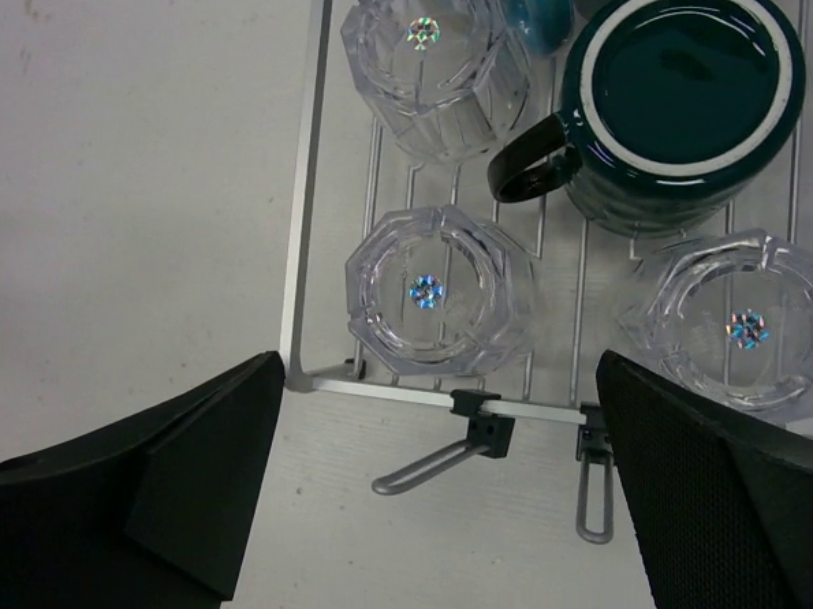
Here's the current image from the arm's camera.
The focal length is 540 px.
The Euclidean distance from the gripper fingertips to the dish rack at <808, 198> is twenty-five centimetres.
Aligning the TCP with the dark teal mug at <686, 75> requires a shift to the right.
